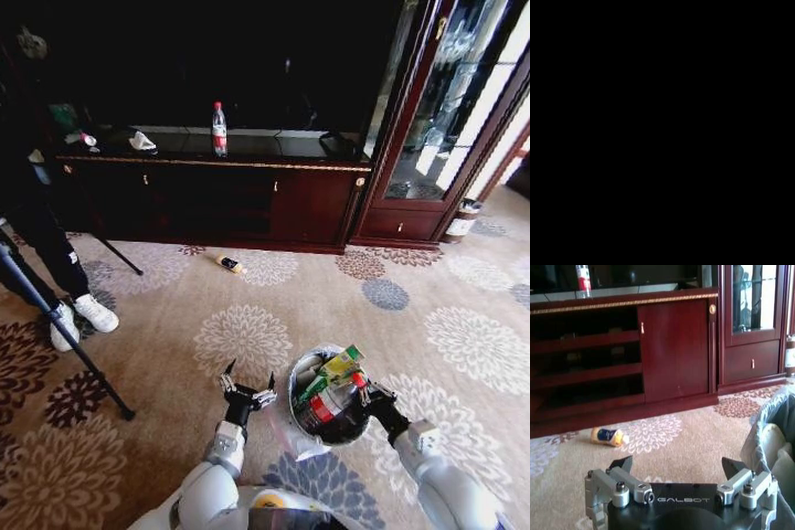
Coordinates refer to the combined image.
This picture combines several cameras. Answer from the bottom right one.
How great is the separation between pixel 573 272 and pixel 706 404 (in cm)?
114.8

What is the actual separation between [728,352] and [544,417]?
1306 millimetres

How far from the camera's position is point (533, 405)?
121.8 centimetres

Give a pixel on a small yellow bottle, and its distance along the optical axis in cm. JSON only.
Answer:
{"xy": [608, 436], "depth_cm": 99.5}

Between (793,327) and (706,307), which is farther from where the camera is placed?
(793,327)

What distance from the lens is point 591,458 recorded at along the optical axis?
93.6 centimetres

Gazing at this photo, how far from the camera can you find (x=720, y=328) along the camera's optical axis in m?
1.38

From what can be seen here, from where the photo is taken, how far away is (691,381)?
129.8 centimetres

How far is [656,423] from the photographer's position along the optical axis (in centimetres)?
117.6

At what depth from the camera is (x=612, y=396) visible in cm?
125.9

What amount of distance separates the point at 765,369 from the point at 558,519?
5.046ft

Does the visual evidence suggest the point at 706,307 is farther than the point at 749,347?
No

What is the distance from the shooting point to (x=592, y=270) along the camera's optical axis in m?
1.34

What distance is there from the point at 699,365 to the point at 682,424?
34.9 centimetres

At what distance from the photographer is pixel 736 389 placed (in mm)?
1468

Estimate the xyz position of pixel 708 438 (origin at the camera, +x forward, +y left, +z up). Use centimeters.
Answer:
(97.2, -23.7, -15.7)

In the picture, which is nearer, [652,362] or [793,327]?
[652,362]

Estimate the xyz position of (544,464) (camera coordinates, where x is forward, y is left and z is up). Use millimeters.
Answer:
(937, 578, -245)
